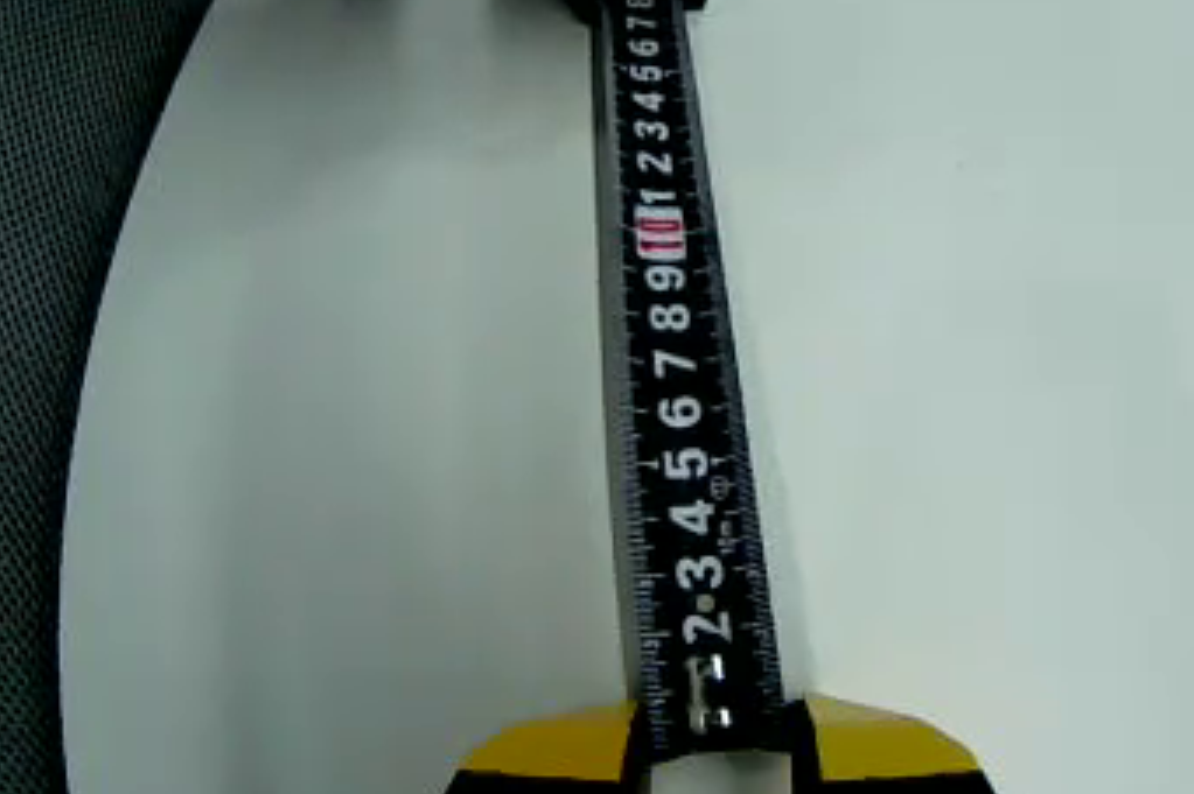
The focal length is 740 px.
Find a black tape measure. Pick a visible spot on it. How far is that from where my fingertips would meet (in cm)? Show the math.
Where the fingertips would meet: pixel (721, 695), depth ≈ 12.5 cm
Black tape measure: pixel (688, 526), depth ≈ 12.6 cm
Ahead = object depth - fingertip depth = 12.6 - 12.5 = 0.1 cm
Right of the fingertips ≈ -0.6 cm
Down from the fingertips ≈ -3.2 cm
Distance = √(ahead² + right² + down²) = √(0.1² + (-0.6)² + (-3.2)²) = 3.3 cm
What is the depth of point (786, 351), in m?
0.153
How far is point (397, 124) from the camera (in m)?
0.185
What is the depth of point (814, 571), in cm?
13.5
